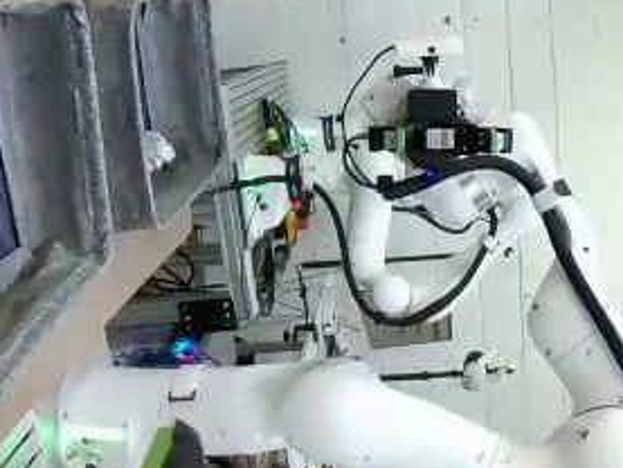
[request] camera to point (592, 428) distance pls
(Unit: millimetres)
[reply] 880 millimetres
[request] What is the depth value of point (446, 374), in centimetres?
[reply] 363.2 centimetres
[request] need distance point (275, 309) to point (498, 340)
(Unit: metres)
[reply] 1.666 metres
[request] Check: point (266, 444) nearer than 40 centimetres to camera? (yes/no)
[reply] No
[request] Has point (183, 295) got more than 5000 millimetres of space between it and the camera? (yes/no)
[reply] No
